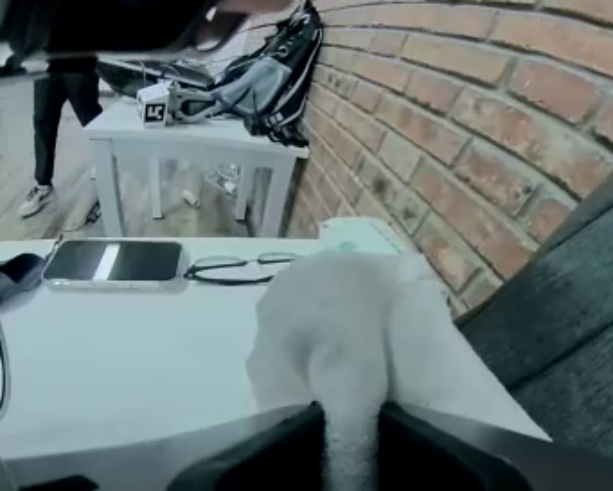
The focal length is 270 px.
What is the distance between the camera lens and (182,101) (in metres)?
0.666

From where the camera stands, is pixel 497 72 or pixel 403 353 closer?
pixel 403 353

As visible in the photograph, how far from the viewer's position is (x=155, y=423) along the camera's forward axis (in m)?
0.175

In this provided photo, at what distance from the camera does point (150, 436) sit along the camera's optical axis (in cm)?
16.6

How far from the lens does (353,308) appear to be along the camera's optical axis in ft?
0.374

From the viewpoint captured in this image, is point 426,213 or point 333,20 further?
point 333,20

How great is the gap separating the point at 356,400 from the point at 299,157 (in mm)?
769

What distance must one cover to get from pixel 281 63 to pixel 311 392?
887 mm

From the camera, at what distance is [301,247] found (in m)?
0.388

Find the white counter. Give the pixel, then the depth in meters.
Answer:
(114, 358), 0.206 meters

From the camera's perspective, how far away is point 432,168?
14.10 inches

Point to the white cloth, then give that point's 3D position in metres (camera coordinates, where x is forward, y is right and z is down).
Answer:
[335,321], at (0.113, 0.012, 0.032)

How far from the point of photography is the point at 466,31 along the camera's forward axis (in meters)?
0.292

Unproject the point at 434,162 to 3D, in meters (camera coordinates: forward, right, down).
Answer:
(0.355, 0.178, -0.122)

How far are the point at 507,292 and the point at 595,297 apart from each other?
0.122ft

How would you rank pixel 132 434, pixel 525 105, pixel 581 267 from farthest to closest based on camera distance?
1. pixel 525 105
2. pixel 132 434
3. pixel 581 267

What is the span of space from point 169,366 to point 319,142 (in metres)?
0.656

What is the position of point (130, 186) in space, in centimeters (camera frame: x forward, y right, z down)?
(180.6, -124.6, -42.9)

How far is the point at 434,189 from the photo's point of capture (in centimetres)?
35.4

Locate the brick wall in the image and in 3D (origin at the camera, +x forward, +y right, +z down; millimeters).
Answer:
[527, 81], at (220, 234, -191)
